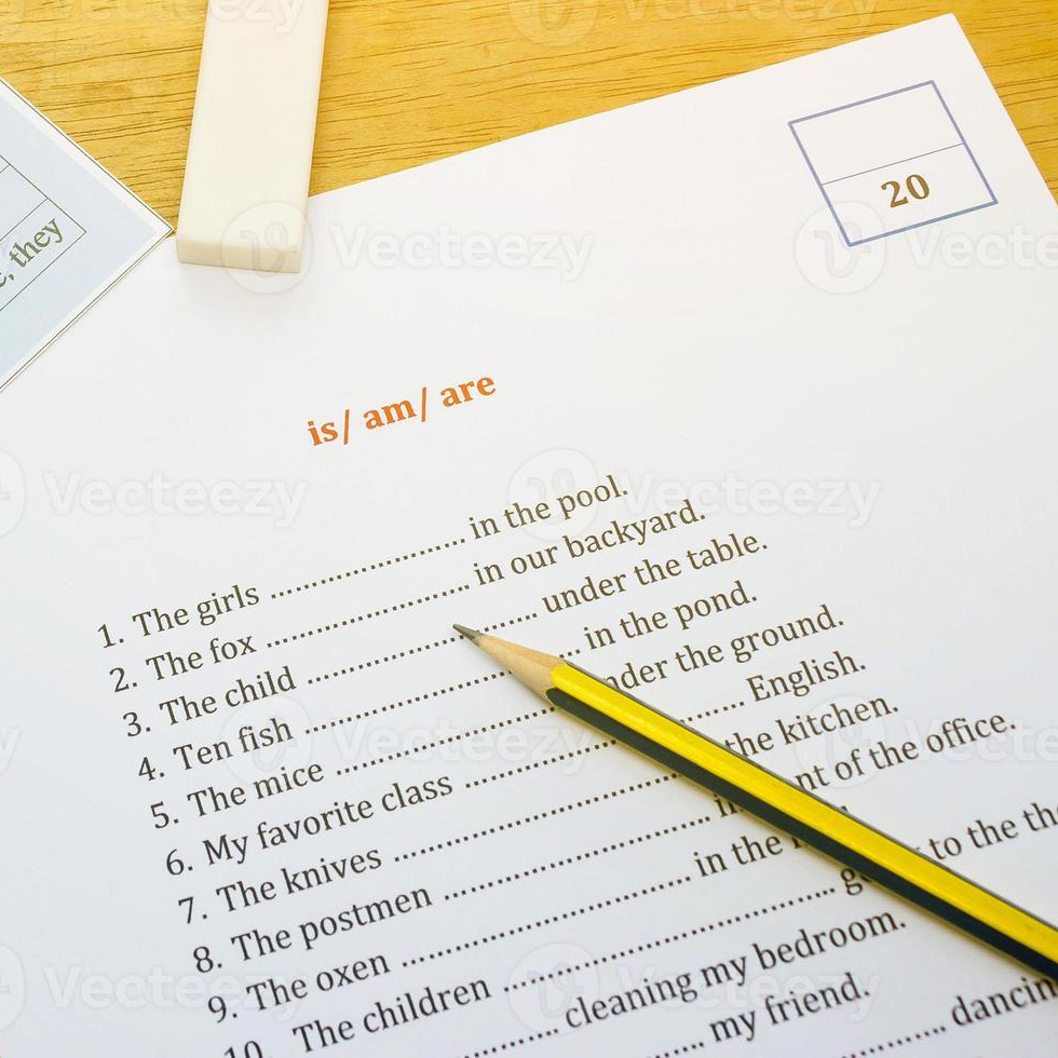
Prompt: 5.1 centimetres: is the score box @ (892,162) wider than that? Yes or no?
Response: no

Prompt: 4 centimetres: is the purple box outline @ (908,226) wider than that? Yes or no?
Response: no

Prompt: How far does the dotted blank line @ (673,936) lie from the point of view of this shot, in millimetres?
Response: about 224 millimetres

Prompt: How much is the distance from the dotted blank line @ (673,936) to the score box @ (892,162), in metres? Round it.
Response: about 0.14 metres

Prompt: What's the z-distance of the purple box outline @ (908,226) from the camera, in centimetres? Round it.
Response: about 25 centimetres

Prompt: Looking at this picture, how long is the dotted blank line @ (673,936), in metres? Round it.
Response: about 0.06 metres

